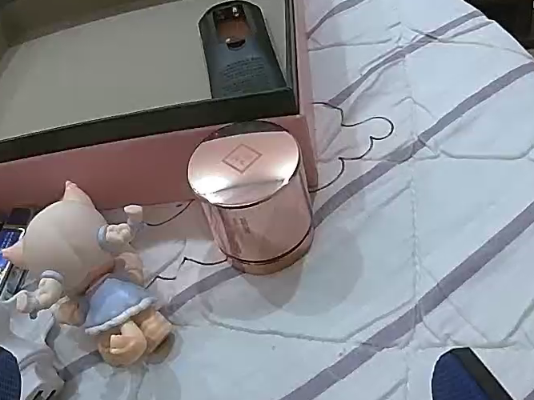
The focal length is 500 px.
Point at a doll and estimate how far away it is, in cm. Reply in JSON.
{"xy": [82, 262], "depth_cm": 19.7}
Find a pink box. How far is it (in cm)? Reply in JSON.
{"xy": [78, 77], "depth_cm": 35.7}
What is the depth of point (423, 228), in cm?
20.6
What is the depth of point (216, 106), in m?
0.208
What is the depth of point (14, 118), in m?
0.349
